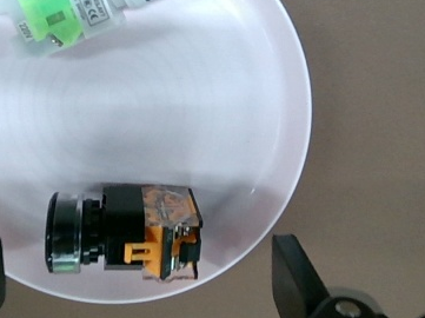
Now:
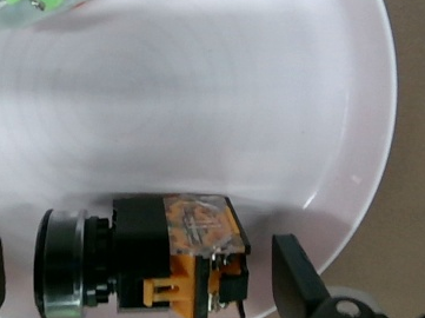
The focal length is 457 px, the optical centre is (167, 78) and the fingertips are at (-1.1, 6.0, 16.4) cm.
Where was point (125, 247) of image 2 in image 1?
[112, 220]
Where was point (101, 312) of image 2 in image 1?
[93, 268]
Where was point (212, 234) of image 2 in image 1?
[176, 213]
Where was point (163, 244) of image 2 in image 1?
[140, 219]
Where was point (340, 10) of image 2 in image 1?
[274, 51]
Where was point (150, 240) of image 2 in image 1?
[130, 216]
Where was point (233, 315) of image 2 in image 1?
[189, 272]
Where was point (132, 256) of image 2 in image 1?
[117, 227]
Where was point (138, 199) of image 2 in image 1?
[122, 187]
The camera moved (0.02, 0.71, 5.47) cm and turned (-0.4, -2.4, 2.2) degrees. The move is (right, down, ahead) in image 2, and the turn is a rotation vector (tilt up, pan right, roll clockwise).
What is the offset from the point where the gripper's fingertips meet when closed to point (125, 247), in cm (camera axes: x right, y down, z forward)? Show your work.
In image 1: (112, 220)
Lens distortion: small
Corrected for the turn = (112, 220) rotated by (0.4, 2.4, -2.2) degrees = (137, 218)
Parallax in y = 218 - 247 = -29 px
Pixels from centre = 218 - 78 = 140 px
Depth = (focal length * move down - pixels from centre * move ahead) / parallax = (457 * 0.71 - 140 * 5.47) / (-29) = (324.47 - 765.8) / (-29) = -441.33 / (-29) = 15.2 cm
Right of the camera = (x - centre x) * depth / focal length = (125 - 167) * 15.2 / 457 = -1.4 cm
Down from the camera = (y - centre y) * depth / focal length = (247 - 78) * 15.2 / 457 = 5.6 cm
From the fingertips = (right, down, depth) - fingertips = (-1.4, 5.6, 15.2) - (-1.1, 6.0, 16.4) = (-0.3, -0.4, -1.2) cm
Between the fingers? yes
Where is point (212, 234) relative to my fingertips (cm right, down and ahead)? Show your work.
In image 1: (176, 213)
Lens distortion: small
Corrected for the turn = (176, 213) rotated by (0.4, 2.4, -2.2) degrees = (200, 209)
Parallax in y = 209 - 234 = -25 px
Pixels from centre = 209 - 78 = 131 px
Depth = (focal length * move down - pixels from centre * move ahead) / parallax = (457 * 0.71 - 131 * 5.47) / (-25) = (324.47 - 716.57) / (-25) = -392.1 / (-25) = 15.7 cm
Right of the camera = (x - centre x) * depth / focal length = (212 - 167) * 15.7 / 457 = 1.5 cm
Down from the camera = (y - centre y) * depth / focal length = (234 - 78) * 15.7 / 457 = 5.4 cm
From the fingertips = (right, down, depth) - fingertips = (1.5, 5.4, 15.7) - (-1.1, 6.0, 16.4) = (2.6, -0.6, -0.7) cm
Between the fingers? maybe
